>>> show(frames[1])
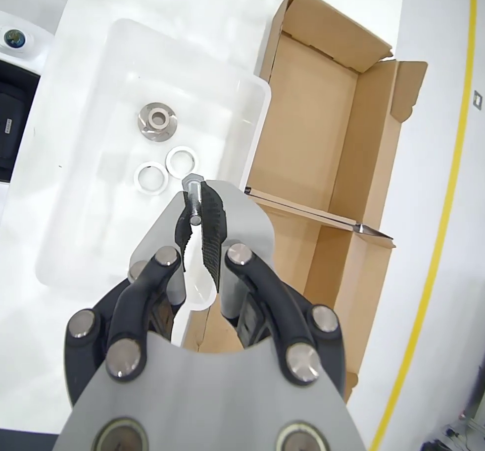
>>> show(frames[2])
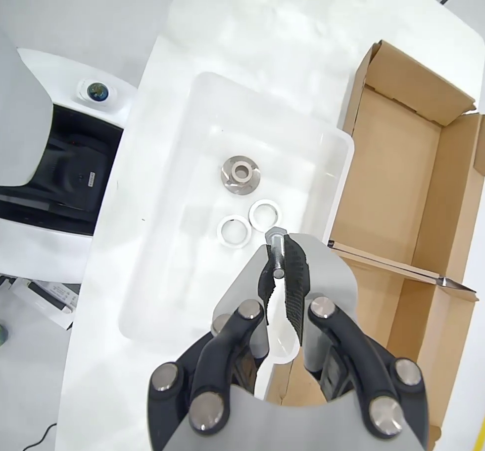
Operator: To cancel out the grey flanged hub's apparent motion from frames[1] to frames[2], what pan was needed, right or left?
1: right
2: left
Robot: 1: right
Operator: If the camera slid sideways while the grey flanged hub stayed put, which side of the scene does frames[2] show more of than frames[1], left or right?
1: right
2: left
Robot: 2: left
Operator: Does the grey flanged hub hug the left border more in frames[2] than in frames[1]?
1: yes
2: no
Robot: 2: no
